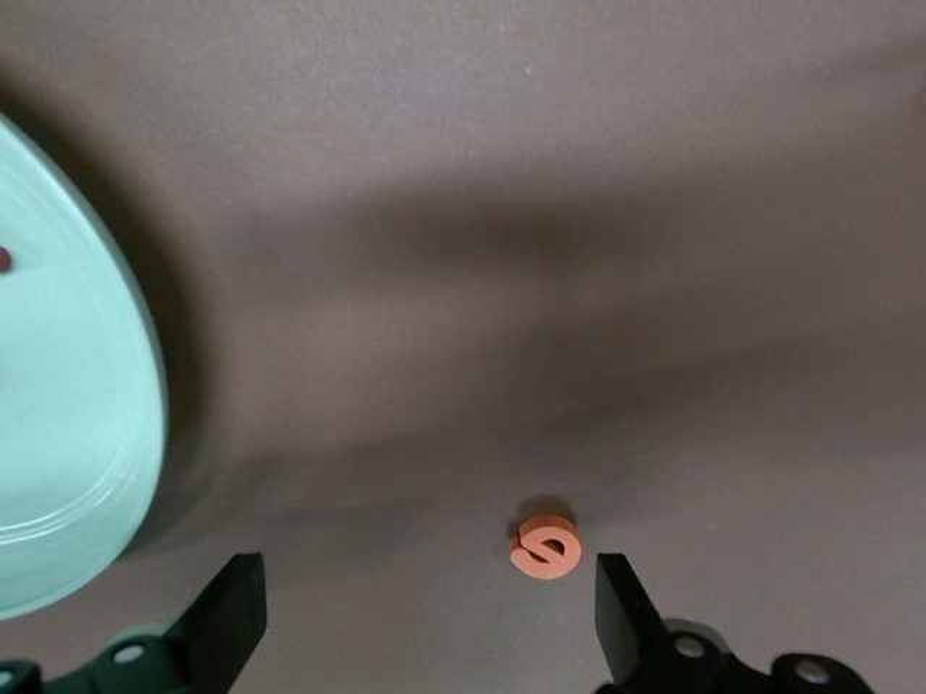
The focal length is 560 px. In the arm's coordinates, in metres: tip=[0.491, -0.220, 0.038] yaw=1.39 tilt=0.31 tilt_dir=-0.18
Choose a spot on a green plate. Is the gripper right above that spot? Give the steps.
Green plate: at (81, 367)
Going straight down, the gripper lands at: (438, 476)
Gap right in the picture ~ -0.111 m
Gap up in the picture ~ 0.050 m
Picture right, in the arm's axes = (cos(yaw), sin(yaw)) = (cos(1.39), sin(1.39)) = (0.180, 0.984)
Picture up, in the arm's axes = (-sin(yaw), cos(yaw)) = (-0.984, 0.180)
Move = gap right * picture right + gap up * picture up = -0.111 * (0.180, 0.984) + 0.050 * (-0.984, 0.180) = (-0.069, -0.100) m
Target = tip + move = (0.491, -0.220) + (-0.069, -0.100) = (0.422, -0.320) m
Distance to move = sqrt((-0.069)**2 + (-0.100)**2) = 0.121 m
Lined up (within 0.02 m)? 0.121 >= 0.02, so no
